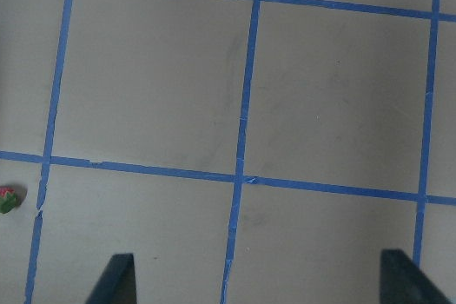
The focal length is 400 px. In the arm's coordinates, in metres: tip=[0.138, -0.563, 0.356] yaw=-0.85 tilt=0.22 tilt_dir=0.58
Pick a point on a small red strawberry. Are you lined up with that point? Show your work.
Small red strawberry: pixel (2, 201)
Going straight down, the gripper lands at: (229, 193)
Error right in the image ≈ -0.271 m
Error up in the image ≈ -0.001 m
Image right, in the arm's axes = (cos(yaw), sin(yaw)) = (cos(-0.85), sin(-0.85)) = (0.660, -0.751)
Image up, in the arm's axes = (-sin(yaw), cos(yaw)) = (0.751, 0.660)
Move = error right × image right + error up × image up = -0.271 × (0.660, -0.751) + (-0.001) × (0.751, 0.660) = (-0.180, 0.203) m
Goal = tip + move = (0.138, -0.563) + (-0.180, 0.203) = (-0.042, -0.360) m
Length of the move = √((-0.180)² + 0.203²) = 0.271 m
Lined up (within 0.02 m)? 0.271 ≥ 0.02, so no
